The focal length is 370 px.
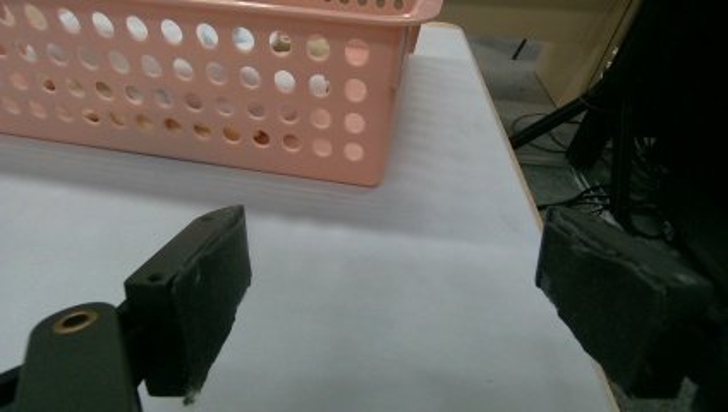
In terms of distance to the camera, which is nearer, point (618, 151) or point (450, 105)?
point (450, 105)

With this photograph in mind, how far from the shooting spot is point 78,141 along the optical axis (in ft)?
0.658

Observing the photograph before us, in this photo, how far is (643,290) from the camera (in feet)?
0.207

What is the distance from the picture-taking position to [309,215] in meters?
0.173

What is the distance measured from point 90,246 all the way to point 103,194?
3.4 centimetres

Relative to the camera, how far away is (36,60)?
167mm

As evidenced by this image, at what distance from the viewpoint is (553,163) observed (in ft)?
4.677

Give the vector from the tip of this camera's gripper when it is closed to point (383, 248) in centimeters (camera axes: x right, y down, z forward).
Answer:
(0.0, 1.2, 4.9)

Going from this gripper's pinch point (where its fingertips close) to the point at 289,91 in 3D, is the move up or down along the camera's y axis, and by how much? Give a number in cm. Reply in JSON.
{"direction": "up", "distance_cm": 5.4}

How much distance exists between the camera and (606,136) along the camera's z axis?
1.335 meters

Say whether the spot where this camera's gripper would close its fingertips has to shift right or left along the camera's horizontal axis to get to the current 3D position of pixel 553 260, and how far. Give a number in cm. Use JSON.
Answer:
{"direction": "right", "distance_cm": 3.5}

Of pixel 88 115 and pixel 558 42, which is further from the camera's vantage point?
pixel 558 42

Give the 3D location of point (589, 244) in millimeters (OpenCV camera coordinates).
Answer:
(47, 8, 76)

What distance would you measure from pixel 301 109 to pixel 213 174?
0.064m

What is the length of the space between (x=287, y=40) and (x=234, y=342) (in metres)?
0.115

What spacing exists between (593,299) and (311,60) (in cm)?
12.3

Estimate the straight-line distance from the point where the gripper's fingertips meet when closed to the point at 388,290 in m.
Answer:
0.042

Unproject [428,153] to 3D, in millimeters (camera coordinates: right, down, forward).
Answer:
(38, -30, 215)

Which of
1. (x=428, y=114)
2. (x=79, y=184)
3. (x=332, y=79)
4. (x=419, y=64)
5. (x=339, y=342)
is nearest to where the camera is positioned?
(x=339, y=342)

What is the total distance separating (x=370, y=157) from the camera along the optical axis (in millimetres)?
174

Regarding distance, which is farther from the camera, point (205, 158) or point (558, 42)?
point (558, 42)

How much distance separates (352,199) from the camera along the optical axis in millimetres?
183

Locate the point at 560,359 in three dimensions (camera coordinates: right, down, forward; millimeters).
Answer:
(68, 53, 128)

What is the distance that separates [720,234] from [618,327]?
4.439ft

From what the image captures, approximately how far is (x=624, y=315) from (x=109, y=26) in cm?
19.9

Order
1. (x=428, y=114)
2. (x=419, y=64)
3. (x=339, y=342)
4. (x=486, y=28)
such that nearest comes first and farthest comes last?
(x=339, y=342) < (x=428, y=114) < (x=419, y=64) < (x=486, y=28)

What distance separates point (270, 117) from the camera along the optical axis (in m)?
0.168
